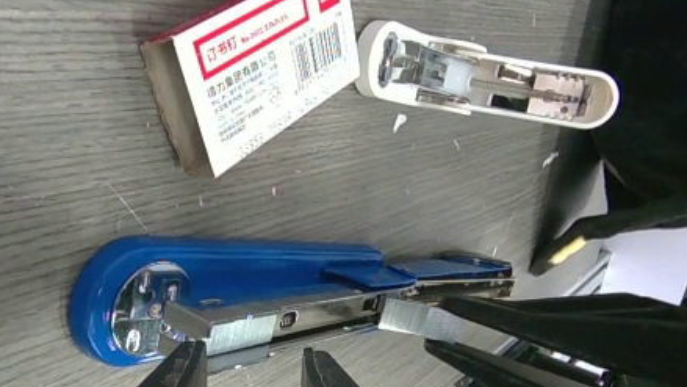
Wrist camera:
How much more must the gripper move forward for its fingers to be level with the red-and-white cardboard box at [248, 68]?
6.4cm forward.
